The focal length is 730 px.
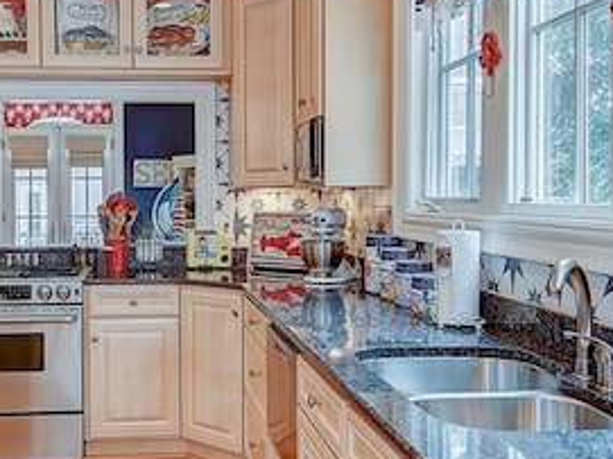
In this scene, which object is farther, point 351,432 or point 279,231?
point 279,231

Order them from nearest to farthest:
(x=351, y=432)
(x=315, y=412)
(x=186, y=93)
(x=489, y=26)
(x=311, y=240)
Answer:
1. (x=351, y=432)
2. (x=315, y=412)
3. (x=489, y=26)
4. (x=311, y=240)
5. (x=186, y=93)

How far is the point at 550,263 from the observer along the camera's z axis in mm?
1995

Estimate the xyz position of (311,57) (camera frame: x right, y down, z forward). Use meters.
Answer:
(0.01, -0.78, 3.30)

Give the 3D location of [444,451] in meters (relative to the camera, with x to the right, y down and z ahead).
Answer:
(0.22, 0.36, 1.24)

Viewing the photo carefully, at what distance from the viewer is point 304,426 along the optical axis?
2132 mm

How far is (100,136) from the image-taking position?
407cm

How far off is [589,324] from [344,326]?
77cm

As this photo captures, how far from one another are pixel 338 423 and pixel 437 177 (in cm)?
140

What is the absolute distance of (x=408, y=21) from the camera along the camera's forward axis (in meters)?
2.95

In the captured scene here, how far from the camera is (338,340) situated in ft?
6.88

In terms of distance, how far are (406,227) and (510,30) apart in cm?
96

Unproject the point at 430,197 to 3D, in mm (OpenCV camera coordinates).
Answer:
(467, -127, 2914)

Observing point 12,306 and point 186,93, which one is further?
point 186,93

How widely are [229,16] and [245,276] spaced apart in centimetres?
138

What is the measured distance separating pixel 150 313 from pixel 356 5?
1.75m

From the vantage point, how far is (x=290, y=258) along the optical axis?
146 inches

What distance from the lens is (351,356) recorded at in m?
1.92

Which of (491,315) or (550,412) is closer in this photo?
(550,412)

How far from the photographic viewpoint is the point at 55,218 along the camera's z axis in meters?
4.07

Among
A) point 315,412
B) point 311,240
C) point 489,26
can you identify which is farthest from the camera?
point 311,240

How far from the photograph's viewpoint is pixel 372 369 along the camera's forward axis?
6.12ft

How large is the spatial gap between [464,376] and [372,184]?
1319 mm
